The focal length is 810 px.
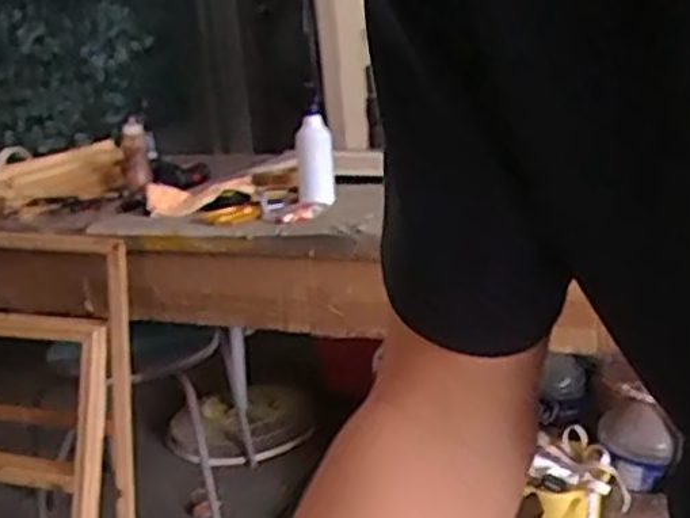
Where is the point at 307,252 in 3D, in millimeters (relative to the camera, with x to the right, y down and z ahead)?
(-67, -11, 1433)

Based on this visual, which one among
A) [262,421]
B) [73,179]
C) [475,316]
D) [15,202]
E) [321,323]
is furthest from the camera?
[262,421]

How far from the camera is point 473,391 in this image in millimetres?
340

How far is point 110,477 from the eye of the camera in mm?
1695

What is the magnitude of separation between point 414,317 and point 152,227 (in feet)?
4.508

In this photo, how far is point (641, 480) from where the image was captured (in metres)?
1.567

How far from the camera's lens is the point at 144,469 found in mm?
1916

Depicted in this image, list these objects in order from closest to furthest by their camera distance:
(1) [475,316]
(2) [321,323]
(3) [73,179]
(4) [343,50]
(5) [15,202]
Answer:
1. (1) [475,316]
2. (2) [321,323]
3. (5) [15,202]
4. (3) [73,179]
5. (4) [343,50]

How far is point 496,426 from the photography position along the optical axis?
34.2cm

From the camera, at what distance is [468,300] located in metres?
0.315

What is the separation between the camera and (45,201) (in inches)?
72.91

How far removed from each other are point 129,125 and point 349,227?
2.433ft

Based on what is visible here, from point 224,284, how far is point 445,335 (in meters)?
1.344

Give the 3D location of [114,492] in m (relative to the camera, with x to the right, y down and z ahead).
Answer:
(-0.487, 0.494, 1.719)

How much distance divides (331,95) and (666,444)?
5.181 feet

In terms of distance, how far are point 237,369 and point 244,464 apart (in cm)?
25.4

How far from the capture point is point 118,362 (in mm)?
1629

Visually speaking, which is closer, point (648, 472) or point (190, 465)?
point (648, 472)

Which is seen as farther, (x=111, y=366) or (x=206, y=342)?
(x=206, y=342)

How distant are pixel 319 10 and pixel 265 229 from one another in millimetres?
1364

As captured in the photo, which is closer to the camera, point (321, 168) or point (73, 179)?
point (321, 168)

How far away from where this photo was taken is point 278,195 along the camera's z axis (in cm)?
167.4

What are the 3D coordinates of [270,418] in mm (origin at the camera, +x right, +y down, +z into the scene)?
(-209, 448, 2275)
